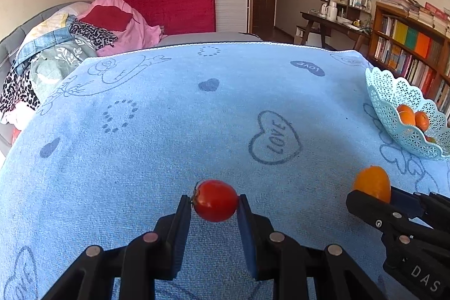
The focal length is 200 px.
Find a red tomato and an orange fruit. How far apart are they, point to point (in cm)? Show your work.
Red tomato: pixel (214, 199), depth ≈ 10.8 cm
Orange fruit: pixel (372, 180), depth ≈ 10.9 cm
Offset in the image plane ≈ 11.9 cm
Depth offset = 10.9 - 10.8 = 0.1 cm
Total distance = √(offset in the image plane² + depth offset²) = √(11.9² + 0.1²) = 11.9 cm
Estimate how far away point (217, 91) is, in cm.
25.7
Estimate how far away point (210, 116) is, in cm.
22.1
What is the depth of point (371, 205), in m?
0.10
